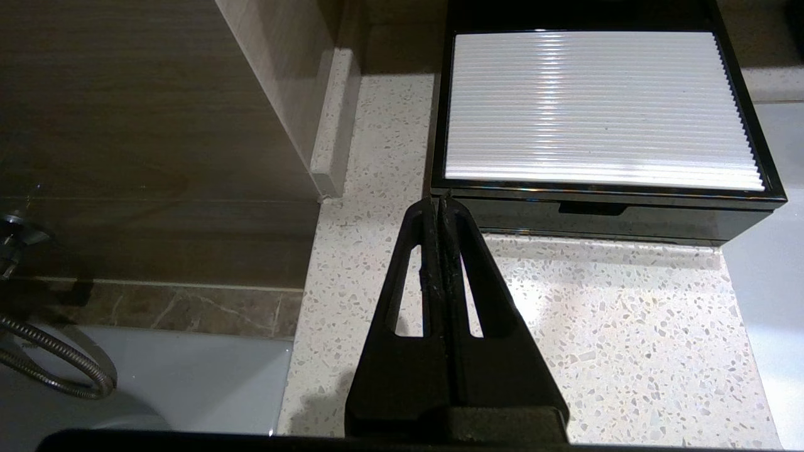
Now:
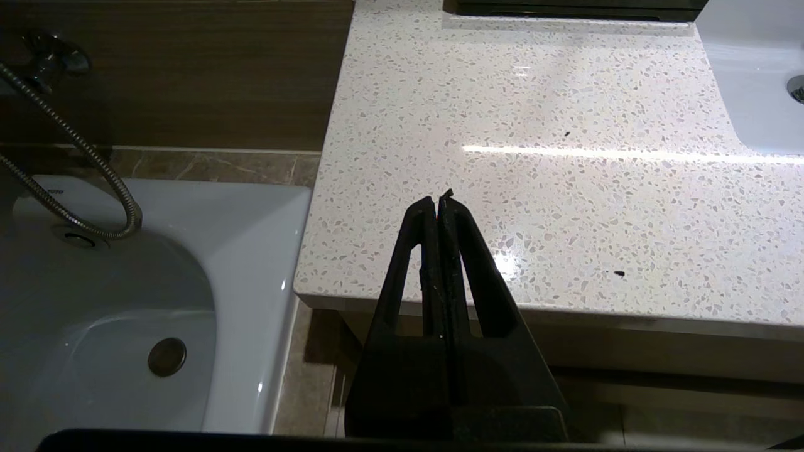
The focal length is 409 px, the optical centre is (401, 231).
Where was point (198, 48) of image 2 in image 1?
[160, 227]
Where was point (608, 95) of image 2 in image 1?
[614, 366]
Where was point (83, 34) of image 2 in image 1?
[39, 216]
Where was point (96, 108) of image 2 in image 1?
[69, 258]
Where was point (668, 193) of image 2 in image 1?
out of view
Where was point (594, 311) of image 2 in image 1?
out of view
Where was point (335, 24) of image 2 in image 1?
[301, 218]
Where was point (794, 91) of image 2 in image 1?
out of view
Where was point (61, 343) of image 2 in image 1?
out of view
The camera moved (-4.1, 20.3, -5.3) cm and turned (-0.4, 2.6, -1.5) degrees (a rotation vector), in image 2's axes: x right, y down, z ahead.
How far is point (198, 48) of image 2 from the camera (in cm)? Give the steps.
In image 1: (160, 227)
Lens distortion: small
Without the rotation = (160, 227) rotated by (0.4, -2.6, 1.5) degrees = (134, 217)
Disparity in y = 217 - 48 = 169 px
Pixels from centre = 217 - 231 = -14 px
Depth = (focal length · move down - pixels from centre · move ahead) / disparity = (409 · 20.3 - (-14) · (-5.3)) / 169 = (8302.7 - 74.2) / 169 = 8228.5 / 169 = 48.7 cm
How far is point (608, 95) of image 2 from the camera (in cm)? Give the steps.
In image 1: (614, 366)
Lens distortion: small
Without the rotation = (614, 366) rotated by (0.4, -2.6, 1.5) degrees = (587, 365)
Disparity in y = 365 - 95 = 270 px
Pixels from centre = 365 - 231 = 134 px
Depth = (focal length · move down - pixels from centre · move ahead) / disparity = (409 · 20.3 - 134 · (-5.3)) / 270 = (8302.7 - (-710.2)) / 270 = 9012.9 / 270 = 33.4 cm
